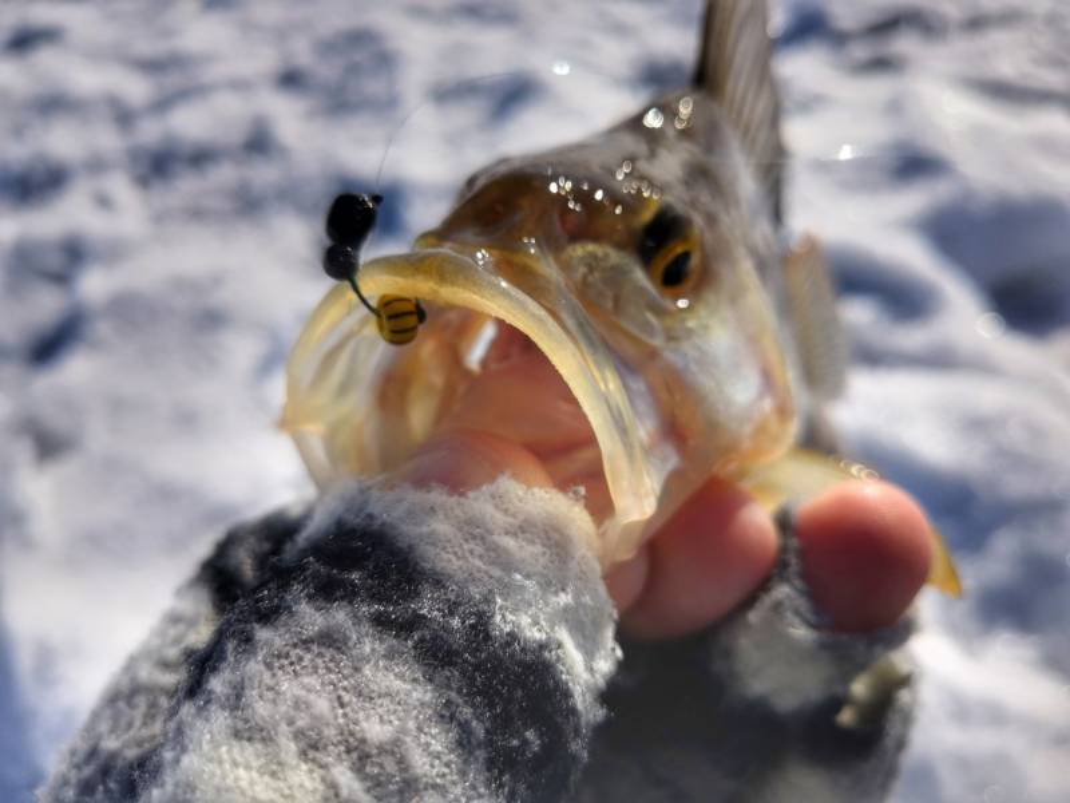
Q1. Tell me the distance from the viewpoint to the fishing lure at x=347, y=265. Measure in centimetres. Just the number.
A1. 16.5

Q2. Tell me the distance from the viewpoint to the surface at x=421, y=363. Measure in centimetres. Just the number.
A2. 18.7

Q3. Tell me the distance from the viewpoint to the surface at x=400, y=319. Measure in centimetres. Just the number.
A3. 16.8

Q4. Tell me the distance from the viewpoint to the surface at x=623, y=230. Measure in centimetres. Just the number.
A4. 18.6

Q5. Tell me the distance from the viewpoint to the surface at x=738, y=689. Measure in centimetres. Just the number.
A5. 20.4

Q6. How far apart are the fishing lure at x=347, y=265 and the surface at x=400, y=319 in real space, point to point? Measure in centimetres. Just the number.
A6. 0.9

